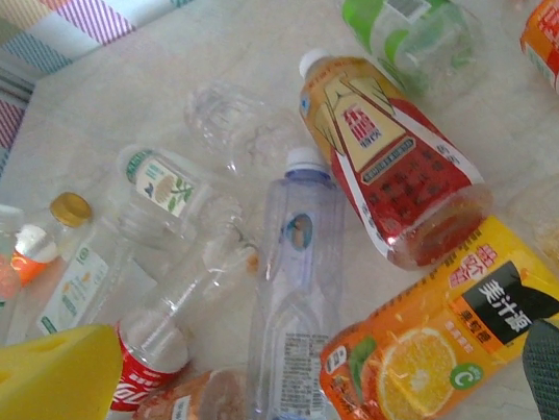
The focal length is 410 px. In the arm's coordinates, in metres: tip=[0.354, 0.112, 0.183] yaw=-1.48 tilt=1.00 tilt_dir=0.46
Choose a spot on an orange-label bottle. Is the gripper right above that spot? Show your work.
Orange-label bottle: pixel (435, 354)
Spot straight below the gripper: (448, 363)
Offset right in the image ≈ -0.005 m
Offset up in the image ≈ 0.004 m
Image right, in the arm's axes = (cos(yaw), sin(yaw)) = (cos(-1.48), sin(-1.48)) = (0.091, -0.996)
Image up, in the arm's axes = (-sin(yaw), cos(yaw)) = (0.996, 0.091)
Move = offset right × image right + offset up × image up = -0.005 × (0.091, -0.996) + 0.004 × (0.996, 0.091) = (0.004, 0.005) m
Target = tip + move = (0.354, 0.112) + (0.004, 0.005) = (0.358, 0.117) m
Distance to move = √(0.004² + 0.005²) = 0.006 m
Lined up (within 0.02 m)? 0.006 < 0.02, so yes
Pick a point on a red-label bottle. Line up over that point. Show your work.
Red-label bottle: pixel (399, 172)
Spot straight below the gripper: (448, 363)
Offset right in the image ≈ -0.010 m
Offset up in the image ≈ 0.094 m
Image right, in the arm's axes = (cos(yaw), sin(yaw)) = (cos(-1.48), sin(-1.48)) = (0.091, -0.996)
Image up, in the arm's axes = (-sin(yaw), cos(yaw)) = (0.996, 0.091)
Move = offset right × image right + offset up × image up = -0.010 × (0.091, -0.996) + 0.094 × (0.996, 0.091) = (0.093, 0.019) m
Target = tip + move = (0.354, 0.112) + (0.093, 0.019) = (0.447, 0.131) m
Distance to move = √(0.093² + 0.019²) = 0.095 m
Lined up before moving (within 0.02 m)? 0.095 ≥ 0.02, so no
